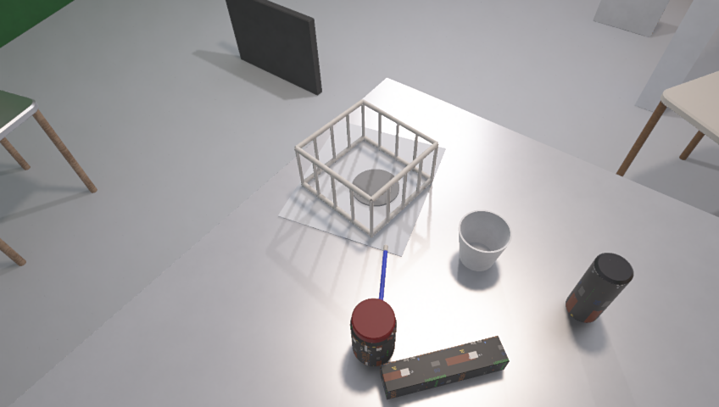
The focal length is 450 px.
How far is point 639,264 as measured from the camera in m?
0.795

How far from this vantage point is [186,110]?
222.5 cm

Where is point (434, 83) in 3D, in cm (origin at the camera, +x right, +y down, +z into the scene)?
(38.3, -61.3, 230.7)

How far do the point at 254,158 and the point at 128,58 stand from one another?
115.0 centimetres

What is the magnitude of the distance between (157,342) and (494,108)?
187.0 cm

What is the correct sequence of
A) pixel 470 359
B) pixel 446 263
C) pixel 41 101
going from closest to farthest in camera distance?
pixel 470 359, pixel 446 263, pixel 41 101

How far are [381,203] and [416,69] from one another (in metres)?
1.673

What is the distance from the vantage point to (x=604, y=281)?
0.635 metres

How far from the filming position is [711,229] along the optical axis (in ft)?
2.744

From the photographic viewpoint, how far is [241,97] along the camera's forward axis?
7.482 ft

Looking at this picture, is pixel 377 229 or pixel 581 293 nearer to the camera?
pixel 581 293

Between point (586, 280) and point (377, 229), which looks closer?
point (586, 280)

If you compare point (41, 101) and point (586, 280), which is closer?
point (586, 280)

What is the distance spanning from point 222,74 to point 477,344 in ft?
7.065

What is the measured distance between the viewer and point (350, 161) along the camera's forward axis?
96.7 cm

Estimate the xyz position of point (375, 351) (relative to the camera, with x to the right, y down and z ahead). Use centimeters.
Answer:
(2.2, 21.0, 64.1)

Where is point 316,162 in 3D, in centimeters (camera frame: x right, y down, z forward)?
(-7.7, -7.4, 81.5)

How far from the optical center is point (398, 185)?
916 mm

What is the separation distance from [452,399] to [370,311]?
182 mm

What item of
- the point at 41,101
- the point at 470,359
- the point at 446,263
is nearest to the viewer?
the point at 470,359

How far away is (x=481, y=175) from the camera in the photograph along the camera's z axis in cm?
93.6

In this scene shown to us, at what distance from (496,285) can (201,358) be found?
1.638 feet

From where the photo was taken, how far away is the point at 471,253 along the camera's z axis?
29.28 inches
